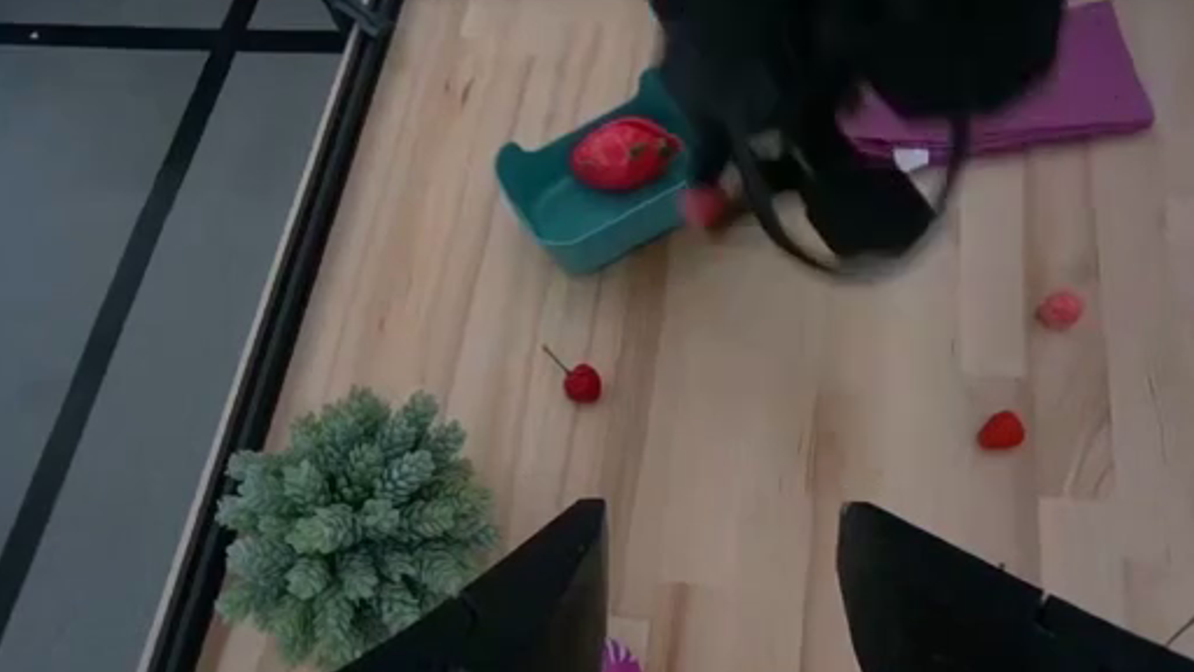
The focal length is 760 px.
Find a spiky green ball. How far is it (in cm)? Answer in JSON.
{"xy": [350, 526], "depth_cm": 36.9}
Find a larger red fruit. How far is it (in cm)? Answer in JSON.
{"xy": [623, 155], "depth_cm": 54.2}
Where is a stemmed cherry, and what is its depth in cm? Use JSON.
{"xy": [581, 383], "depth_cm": 50.6}
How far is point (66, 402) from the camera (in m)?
1.539
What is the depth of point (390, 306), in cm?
56.0
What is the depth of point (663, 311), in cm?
53.5
